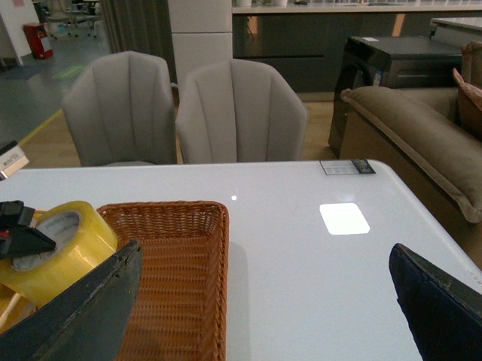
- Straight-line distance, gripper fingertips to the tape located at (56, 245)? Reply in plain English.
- The gap is 32.2 cm.
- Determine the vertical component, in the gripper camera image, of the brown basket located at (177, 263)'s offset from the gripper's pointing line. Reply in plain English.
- A correction of 30.0 cm down.
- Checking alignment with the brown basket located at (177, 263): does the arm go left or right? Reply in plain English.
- The brown basket located at (177, 263)? left.
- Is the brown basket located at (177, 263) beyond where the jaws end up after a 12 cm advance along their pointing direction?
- yep
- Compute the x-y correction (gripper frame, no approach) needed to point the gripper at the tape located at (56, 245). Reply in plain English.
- The gripper should go 21.6 cm left and 15.8 cm down.
